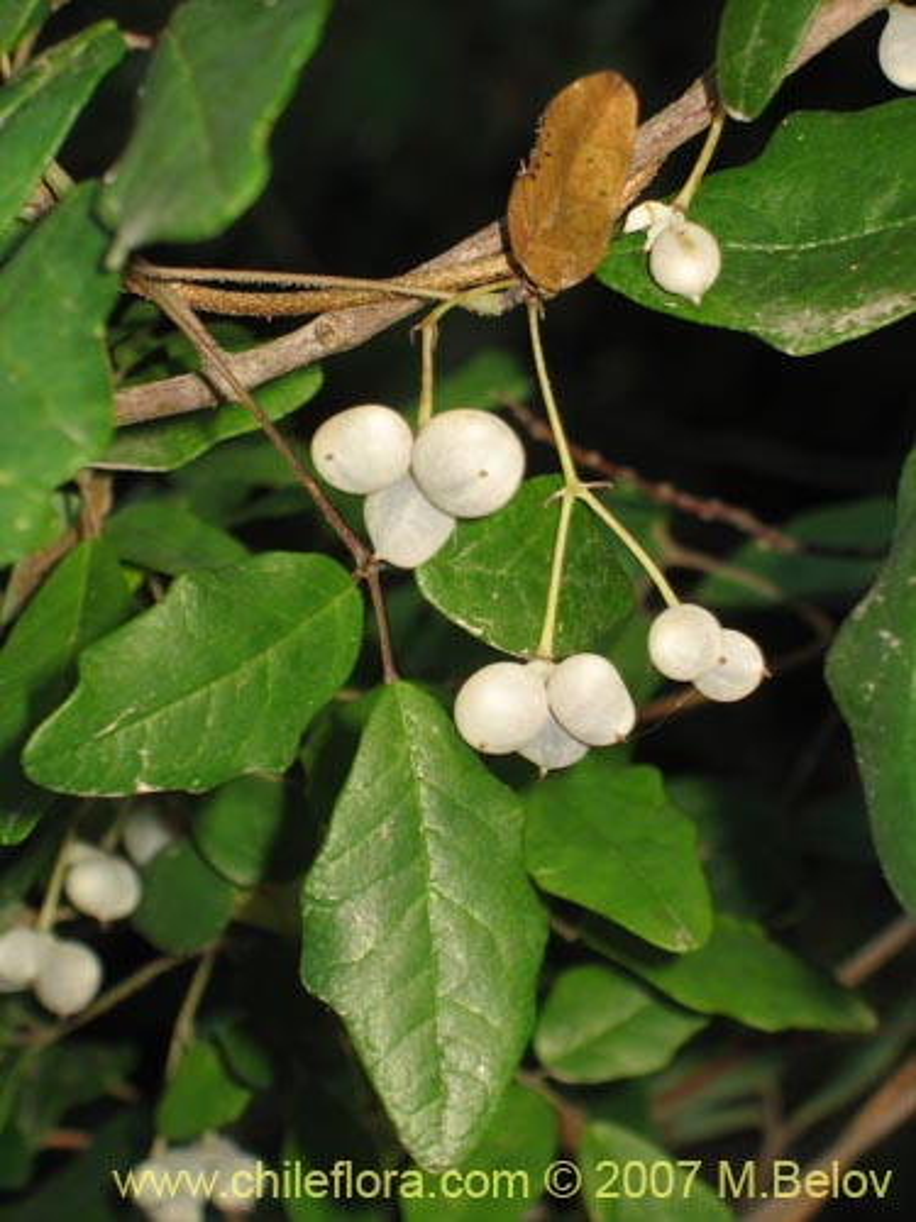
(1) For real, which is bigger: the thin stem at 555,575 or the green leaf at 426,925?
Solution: green leaf
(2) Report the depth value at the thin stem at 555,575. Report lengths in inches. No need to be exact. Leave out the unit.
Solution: 7
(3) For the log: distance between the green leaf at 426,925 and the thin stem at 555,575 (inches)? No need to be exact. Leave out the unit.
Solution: 1
